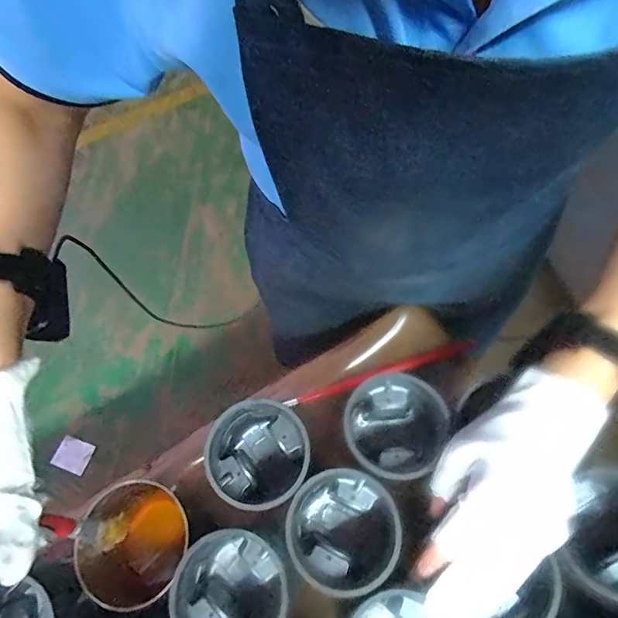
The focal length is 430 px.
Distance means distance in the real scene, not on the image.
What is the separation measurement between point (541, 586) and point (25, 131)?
536mm

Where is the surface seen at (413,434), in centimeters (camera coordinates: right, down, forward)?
(10.0, 11.9, 41.0)

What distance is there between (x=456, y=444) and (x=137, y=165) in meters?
1.80

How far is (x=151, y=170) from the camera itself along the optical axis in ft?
5.91

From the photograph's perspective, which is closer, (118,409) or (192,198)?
(118,409)

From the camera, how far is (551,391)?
324 millimetres

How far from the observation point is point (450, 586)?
311 millimetres

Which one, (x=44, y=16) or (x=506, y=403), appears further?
(x=506, y=403)

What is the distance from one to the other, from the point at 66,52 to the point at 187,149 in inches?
69.18

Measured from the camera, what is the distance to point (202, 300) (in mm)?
1479

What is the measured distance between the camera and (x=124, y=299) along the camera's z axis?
4.651 feet

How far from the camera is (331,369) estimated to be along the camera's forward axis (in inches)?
19.62

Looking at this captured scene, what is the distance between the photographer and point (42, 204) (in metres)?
0.34

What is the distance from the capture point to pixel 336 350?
51.8cm

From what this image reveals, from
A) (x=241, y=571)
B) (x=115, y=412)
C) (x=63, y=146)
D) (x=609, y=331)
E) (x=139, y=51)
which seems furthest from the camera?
(x=115, y=412)

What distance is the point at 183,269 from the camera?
1573 millimetres

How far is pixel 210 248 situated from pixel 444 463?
4.528ft

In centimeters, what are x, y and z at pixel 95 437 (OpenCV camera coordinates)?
(-69.3, 41.9, 140.0)

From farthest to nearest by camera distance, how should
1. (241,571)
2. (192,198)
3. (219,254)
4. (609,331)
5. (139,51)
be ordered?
(192,198)
(219,254)
(241,571)
(609,331)
(139,51)

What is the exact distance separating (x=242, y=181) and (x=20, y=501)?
1.62 m

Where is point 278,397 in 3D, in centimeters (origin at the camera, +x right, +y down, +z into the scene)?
(-3.5, 10.0, 48.7)

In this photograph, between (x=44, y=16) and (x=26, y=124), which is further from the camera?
(x=26, y=124)

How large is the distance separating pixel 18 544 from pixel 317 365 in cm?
31.6
